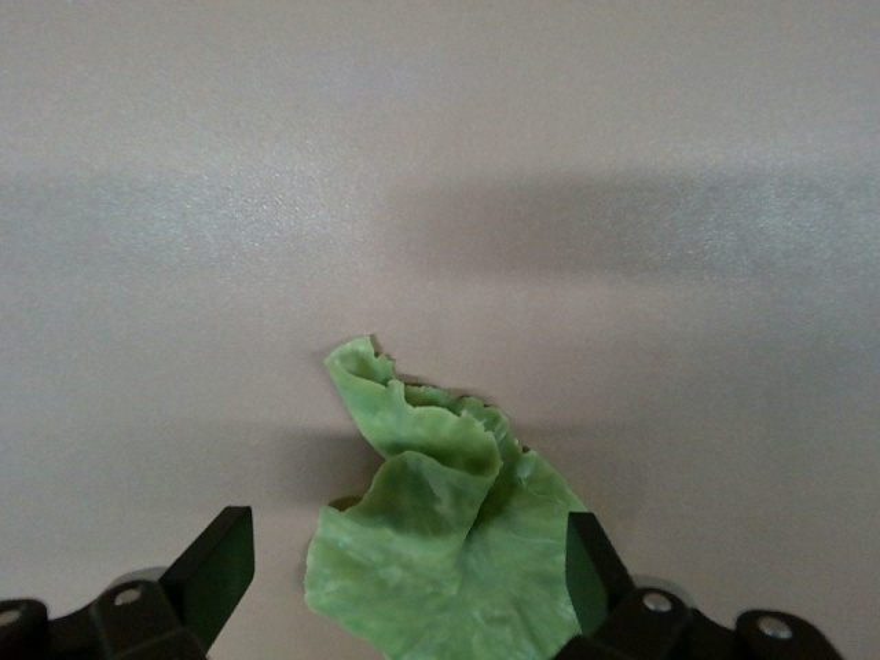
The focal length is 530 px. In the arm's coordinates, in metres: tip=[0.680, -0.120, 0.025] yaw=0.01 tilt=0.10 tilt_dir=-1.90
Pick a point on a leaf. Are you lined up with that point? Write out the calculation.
Leaf: pixel (444, 567)
Spot straight below the gripper: (414, 515)
Offset right in the picture ≈ 0.009 m
Offset up in the picture ≈ -0.024 m
Picture right, in the arm's axes = (cos(yaw), sin(yaw)) = (cos(0.01), sin(0.01)) = (1.000, 0.010)
Picture up, in the arm's axes = (-sin(yaw), cos(yaw)) = (-0.010, 1.000)
Move = offset right × picture right + offset up × picture up = 0.009 × (1.000, 0.010) + (-0.024) × (-0.010, 1.000) = (0.009, -0.024) m
New position = tip + move = (0.680, -0.120) + (0.009, -0.024) = (0.689, -0.144) m
Length of the move = √(0.009² + (-0.024)²) = 0.026 m
Lined up (within 0.02 m)? 0.026 ≥ 0.02, so no
